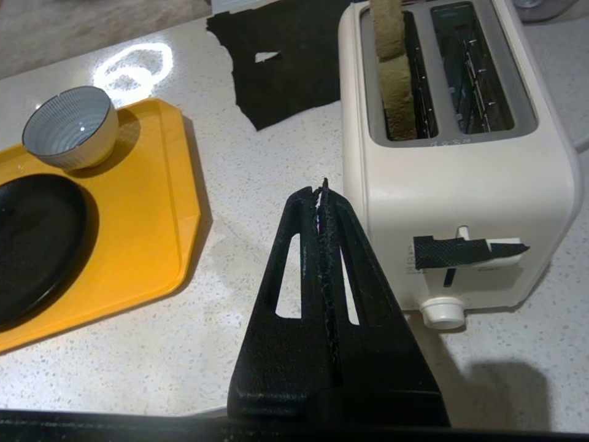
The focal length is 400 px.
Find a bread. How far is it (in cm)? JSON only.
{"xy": [392, 79], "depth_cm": 23.6}
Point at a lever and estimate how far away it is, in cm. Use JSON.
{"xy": [466, 252], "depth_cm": 21.3}
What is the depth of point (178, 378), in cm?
35.5
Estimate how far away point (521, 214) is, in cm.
21.1
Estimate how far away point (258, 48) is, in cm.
58.3
